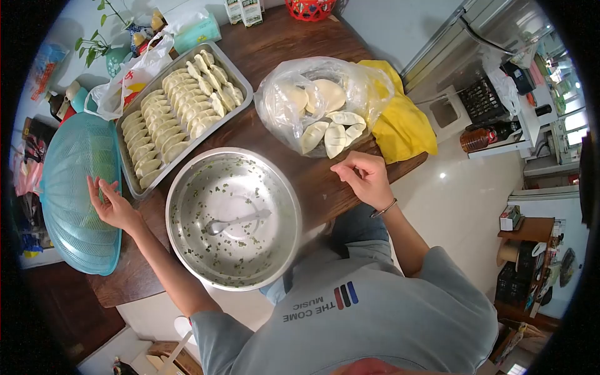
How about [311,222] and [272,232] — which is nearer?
[272,232]

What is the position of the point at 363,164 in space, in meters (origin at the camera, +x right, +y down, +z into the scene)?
(0.099, -0.025, 0.300)

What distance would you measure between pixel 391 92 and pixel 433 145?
0.555 ft

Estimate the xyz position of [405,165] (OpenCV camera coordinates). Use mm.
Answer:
(222, -32, 370)

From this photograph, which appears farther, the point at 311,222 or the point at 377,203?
the point at 311,222

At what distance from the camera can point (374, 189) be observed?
0.307 meters

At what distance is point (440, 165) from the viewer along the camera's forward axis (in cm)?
114.3

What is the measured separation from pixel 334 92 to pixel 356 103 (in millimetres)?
52

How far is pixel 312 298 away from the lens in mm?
253

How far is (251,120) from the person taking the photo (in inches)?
14.24

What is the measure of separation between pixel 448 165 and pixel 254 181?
1468mm

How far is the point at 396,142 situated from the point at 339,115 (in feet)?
0.431

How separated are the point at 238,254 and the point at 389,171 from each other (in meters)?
0.348

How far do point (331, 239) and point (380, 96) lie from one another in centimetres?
37.6

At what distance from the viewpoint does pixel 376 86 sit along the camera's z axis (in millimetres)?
290

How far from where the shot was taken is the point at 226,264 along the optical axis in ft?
1.025

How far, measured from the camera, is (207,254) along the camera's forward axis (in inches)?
12.14

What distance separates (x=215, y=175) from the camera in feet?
1.072

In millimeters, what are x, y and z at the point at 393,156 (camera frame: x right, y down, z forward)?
(183, -49, 356)

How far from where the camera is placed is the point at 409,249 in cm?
31.7
